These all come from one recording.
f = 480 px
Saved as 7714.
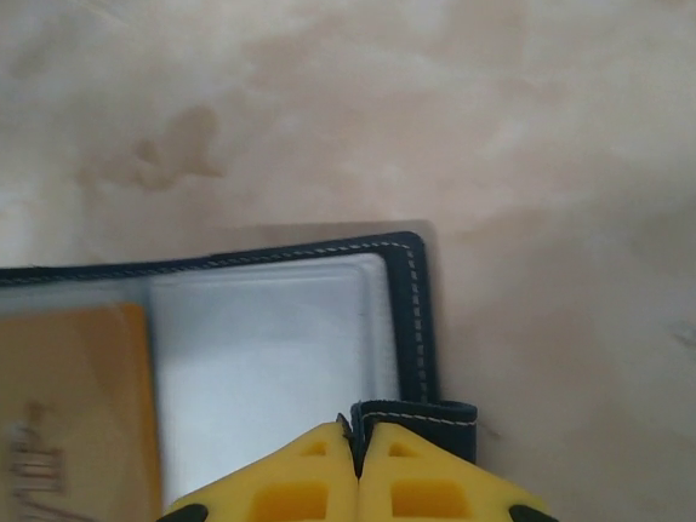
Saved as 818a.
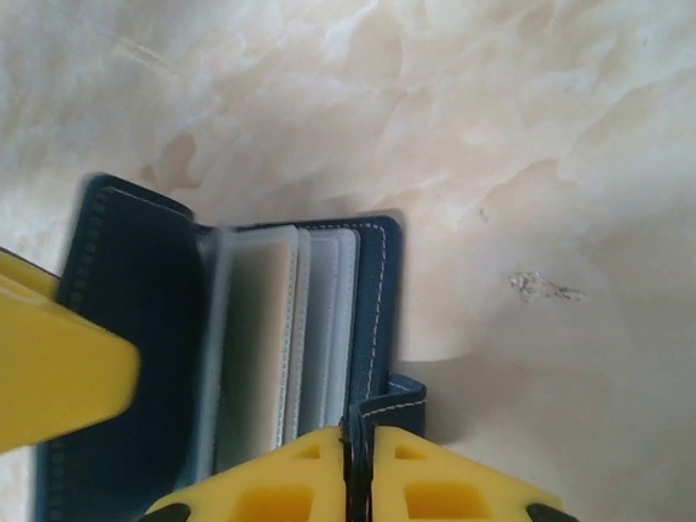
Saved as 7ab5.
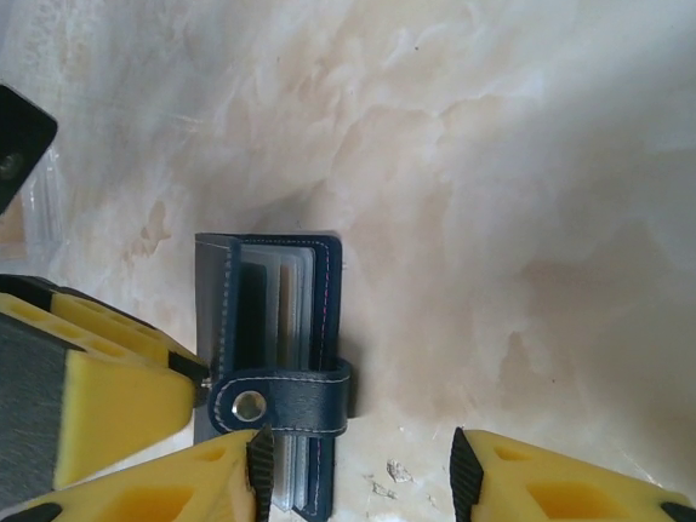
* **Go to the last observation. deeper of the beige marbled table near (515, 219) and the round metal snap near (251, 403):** the round metal snap
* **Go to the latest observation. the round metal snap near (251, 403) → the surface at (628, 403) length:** 103 mm
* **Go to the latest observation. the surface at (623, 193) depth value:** 100 mm
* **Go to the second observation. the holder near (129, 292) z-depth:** 123 mm
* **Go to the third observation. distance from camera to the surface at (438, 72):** 135 mm
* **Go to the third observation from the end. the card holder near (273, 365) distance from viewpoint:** 136 mm
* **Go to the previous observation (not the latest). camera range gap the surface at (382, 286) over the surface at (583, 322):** 28 mm
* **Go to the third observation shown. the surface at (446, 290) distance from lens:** 133 mm
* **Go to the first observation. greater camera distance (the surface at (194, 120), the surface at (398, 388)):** the surface at (194, 120)
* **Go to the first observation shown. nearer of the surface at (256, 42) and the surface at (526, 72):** the surface at (526, 72)
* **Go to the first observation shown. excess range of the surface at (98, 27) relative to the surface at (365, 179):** 66 mm
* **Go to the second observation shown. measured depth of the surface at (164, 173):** 208 mm
